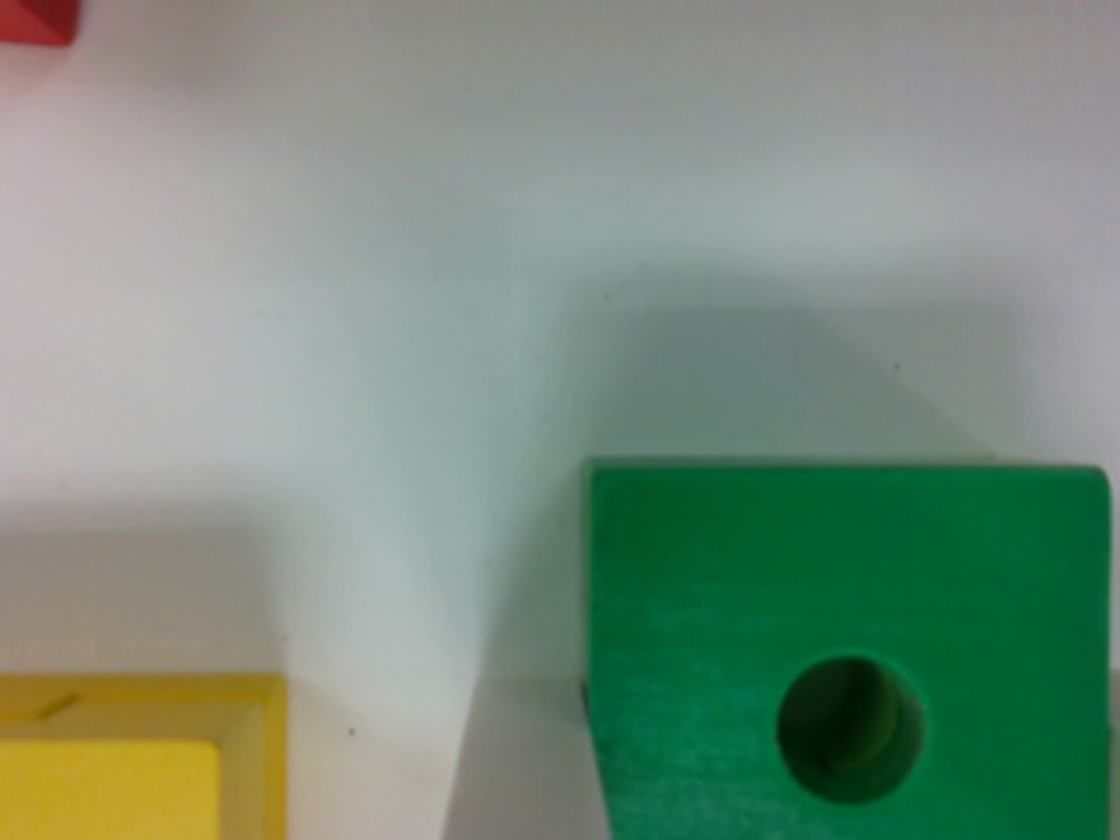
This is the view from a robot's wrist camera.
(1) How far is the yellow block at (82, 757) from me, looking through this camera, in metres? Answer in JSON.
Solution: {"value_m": 0.111}
